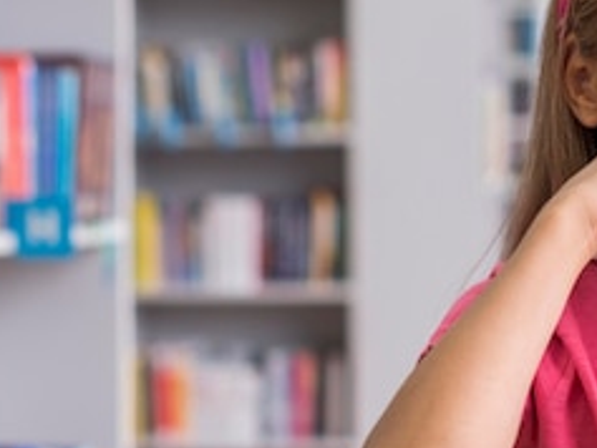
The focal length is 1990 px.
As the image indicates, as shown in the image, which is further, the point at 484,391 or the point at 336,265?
the point at 336,265

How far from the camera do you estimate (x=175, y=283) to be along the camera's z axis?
504cm

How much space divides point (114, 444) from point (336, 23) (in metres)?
2.07

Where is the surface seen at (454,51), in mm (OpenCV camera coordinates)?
(358, -396, 4556)

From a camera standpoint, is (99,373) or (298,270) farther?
(298,270)

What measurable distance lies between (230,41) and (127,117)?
184cm

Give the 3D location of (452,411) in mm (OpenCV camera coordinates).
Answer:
(88, 108, 1141)

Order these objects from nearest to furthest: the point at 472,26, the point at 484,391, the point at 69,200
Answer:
the point at 484,391
the point at 69,200
the point at 472,26

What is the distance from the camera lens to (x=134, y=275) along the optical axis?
503 centimetres

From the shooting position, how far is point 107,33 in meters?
3.24

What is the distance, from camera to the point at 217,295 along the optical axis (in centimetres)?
498

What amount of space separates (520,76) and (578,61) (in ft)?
21.0

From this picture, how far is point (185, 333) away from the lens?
17.0 ft

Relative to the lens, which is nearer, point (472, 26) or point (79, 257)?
point (79, 257)

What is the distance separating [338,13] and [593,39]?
12.2ft

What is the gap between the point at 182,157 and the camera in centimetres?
517

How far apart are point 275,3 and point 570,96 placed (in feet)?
12.2

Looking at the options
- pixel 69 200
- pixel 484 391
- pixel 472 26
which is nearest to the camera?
pixel 484 391

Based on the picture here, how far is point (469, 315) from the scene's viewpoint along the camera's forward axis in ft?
3.93

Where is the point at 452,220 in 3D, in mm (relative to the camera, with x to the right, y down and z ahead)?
(352, -9, 4565)

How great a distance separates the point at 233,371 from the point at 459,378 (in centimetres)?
382

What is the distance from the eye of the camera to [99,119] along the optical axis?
10.4 feet

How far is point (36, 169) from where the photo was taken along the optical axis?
299cm
